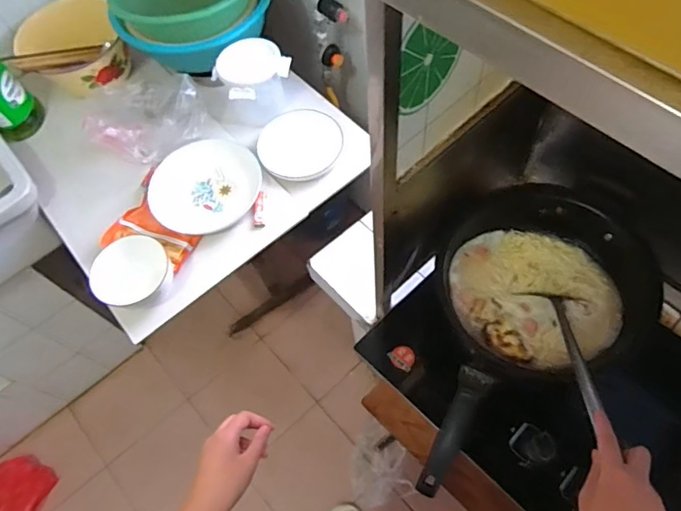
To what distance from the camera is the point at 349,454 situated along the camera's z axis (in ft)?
4.519

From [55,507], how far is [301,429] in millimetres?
704

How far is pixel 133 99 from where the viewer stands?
1075 millimetres

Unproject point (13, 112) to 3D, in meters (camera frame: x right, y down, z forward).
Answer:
(-0.677, -0.294, 1.086)

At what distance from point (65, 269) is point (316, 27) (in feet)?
2.610

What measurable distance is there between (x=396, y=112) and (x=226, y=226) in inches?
22.03

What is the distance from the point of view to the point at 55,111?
113.9cm

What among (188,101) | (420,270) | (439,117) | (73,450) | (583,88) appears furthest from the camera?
(73,450)

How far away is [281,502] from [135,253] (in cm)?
87.1

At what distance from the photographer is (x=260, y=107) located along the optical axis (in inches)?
42.54

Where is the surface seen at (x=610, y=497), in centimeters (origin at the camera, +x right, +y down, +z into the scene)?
(24.8, 22.2, 41.8)

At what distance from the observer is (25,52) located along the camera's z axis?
1097 mm

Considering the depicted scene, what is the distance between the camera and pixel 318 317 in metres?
1.558

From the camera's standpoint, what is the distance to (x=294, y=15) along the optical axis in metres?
1.117

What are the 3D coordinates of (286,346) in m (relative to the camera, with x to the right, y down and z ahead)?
(-0.169, 0.293, 1.557)

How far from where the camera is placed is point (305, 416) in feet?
4.805

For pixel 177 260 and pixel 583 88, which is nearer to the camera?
pixel 583 88

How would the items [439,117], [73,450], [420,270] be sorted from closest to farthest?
[439,117] → [420,270] → [73,450]

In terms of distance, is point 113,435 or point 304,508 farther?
point 113,435

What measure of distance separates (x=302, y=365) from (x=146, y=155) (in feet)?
2.580

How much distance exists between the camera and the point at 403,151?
0.559m

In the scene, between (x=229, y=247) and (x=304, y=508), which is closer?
(x=229, y=247)

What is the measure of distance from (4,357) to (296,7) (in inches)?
43.07
